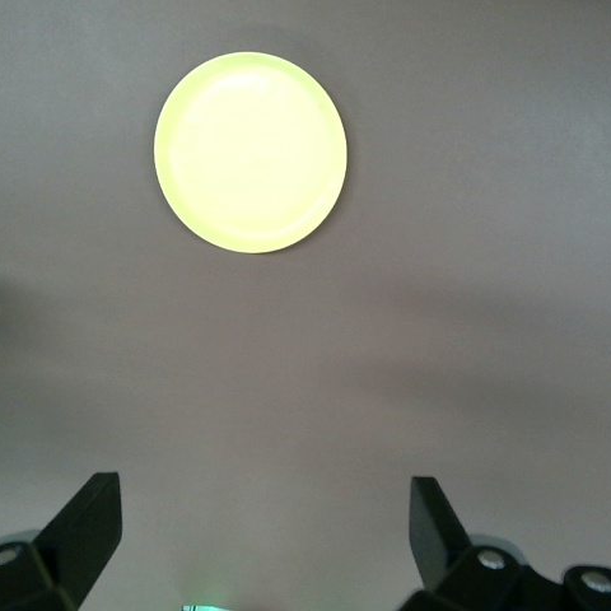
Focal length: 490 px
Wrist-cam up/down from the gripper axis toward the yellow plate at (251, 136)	up
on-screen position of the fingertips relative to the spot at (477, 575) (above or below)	above
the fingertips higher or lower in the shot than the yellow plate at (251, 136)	lower
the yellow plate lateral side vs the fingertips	left
